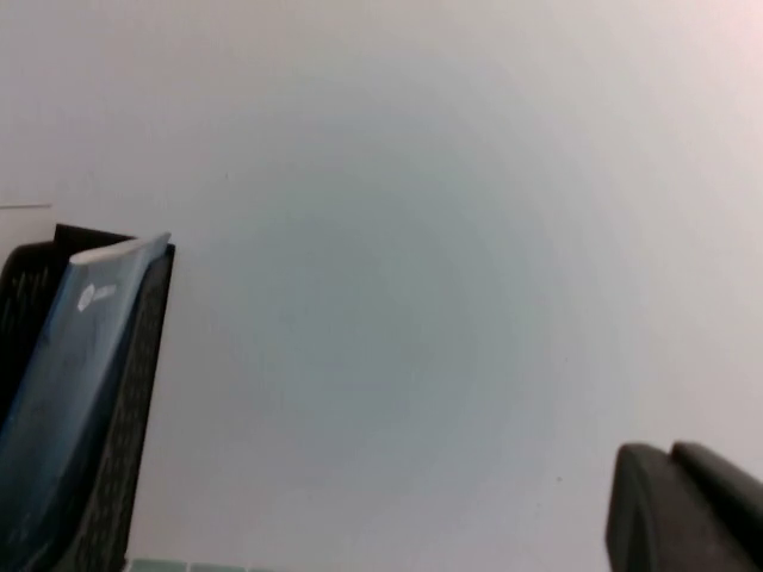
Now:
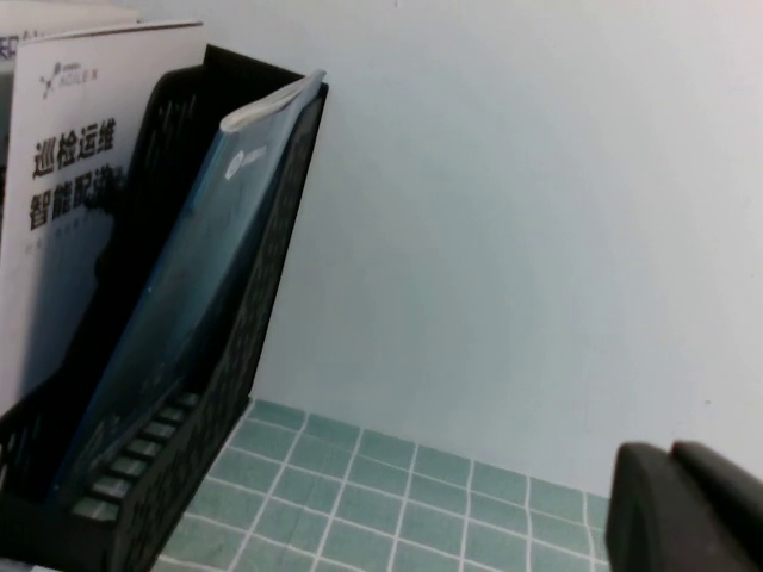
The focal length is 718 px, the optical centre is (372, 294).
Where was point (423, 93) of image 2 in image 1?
[258, 242]
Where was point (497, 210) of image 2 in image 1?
[339, 333]
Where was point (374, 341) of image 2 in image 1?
[246, 477]
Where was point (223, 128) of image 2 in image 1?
[72, 261]
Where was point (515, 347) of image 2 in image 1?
[378, 458]
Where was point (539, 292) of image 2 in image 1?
[389, 401]
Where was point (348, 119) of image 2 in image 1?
[195, 272]
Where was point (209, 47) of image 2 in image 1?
[58, 225]
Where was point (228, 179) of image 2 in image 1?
[81, 311]
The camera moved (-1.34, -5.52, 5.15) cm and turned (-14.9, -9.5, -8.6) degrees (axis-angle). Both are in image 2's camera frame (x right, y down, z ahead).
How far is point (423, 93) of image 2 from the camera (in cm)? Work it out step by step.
Match in image 1: (258, 242)
Lens distortion: small
With the camera's turn undone = (258, 242) rotated by (14.9, 9.5, 8.6) degrees = (399, 40)
Disparity in y = 40 - 93 = -53 px
Pixels from centre = 40 - 294 = -254 px
Depth = (focal length * move down - pixels from centre * move ahead) / disparity = (718 * (-5.52) - (-254) * 5.15) / (-53) = (-3963.36 - (-1308.1)) / (-53) = -2655.26 / (-53) = 50.1 cm
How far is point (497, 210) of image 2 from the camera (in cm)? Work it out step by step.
Match in image 1: (339, 333)
Lens distortion: small
With the camera's turn undone = (339, 333) rotated by (14.9, 9.5, 8.6) degrees = (468, 148)
Disparity in y = 148 - 210 = -62 px
Pixels from centre = 148 - 294 = -146 px
Depth = (focal length * move down - pixels from centre * move ahead) / disparity = (718 * (-5.52) - (-146) * 5.15) / (-62) = (-3963.36 - (-751.9)) / (-62) = -3211.46 / (-62) = 51.8 cm
